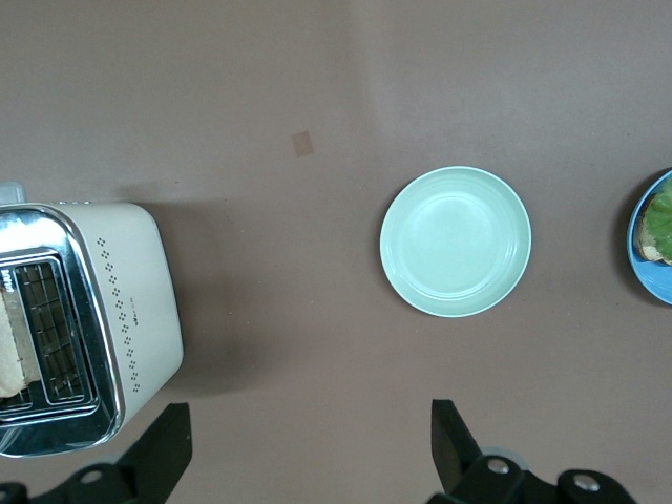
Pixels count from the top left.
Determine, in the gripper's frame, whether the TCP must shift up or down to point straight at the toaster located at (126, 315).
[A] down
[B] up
A

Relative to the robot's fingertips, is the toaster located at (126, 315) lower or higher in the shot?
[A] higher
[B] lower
A

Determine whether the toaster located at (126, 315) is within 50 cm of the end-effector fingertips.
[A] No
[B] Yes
B

